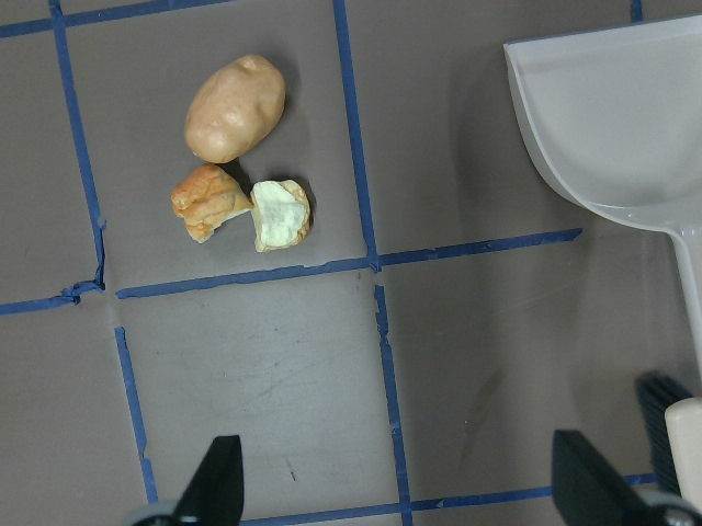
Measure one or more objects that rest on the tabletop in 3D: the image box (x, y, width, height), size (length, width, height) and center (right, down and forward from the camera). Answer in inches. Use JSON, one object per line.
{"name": "bread piece", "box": [184, 55, 101, 108], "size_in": [3.4, 2.2, 2.3], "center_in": [-3.4, -4.7, 16.0]}
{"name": "bread piece", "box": [251, 180, 59, 72], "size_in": [2.2, 1.7, 1.5], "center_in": [-2.2, -1.6, 16.9]}

